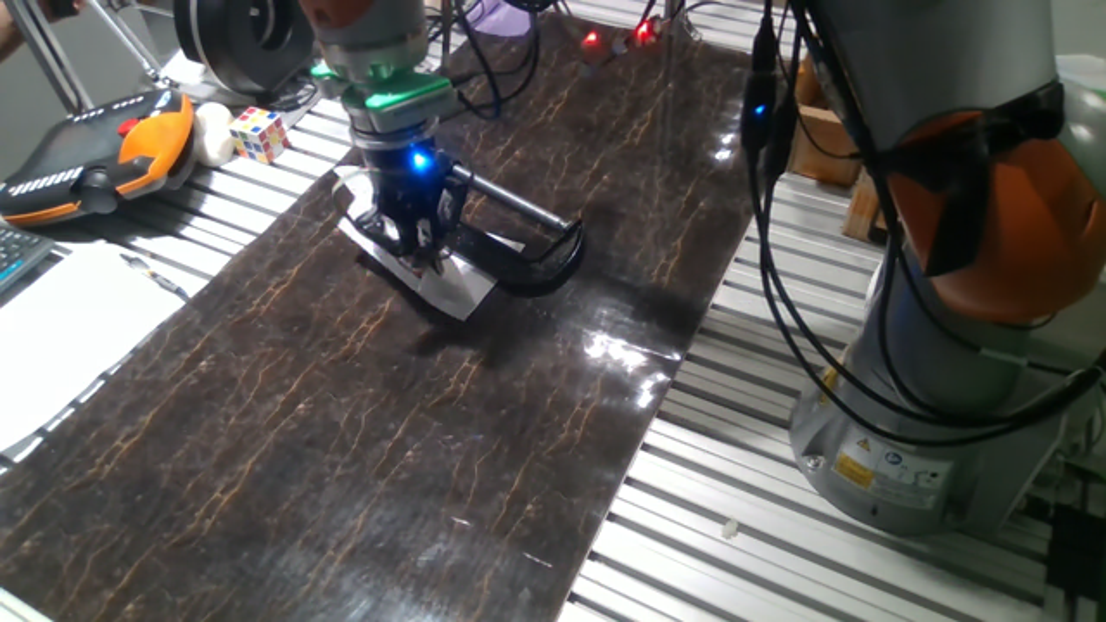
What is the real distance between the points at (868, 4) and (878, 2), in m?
0.007
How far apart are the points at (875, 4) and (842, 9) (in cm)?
2.4
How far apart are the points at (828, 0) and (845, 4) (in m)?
0.01
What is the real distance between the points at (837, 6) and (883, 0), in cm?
3.2
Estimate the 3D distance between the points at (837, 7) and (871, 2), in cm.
2.6
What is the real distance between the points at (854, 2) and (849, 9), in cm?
0.7
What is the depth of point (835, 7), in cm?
48.3
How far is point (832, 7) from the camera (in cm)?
48.6
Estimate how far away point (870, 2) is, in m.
0.46
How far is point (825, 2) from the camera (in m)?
0.49
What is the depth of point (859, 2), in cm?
46.5
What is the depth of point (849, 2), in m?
0.47
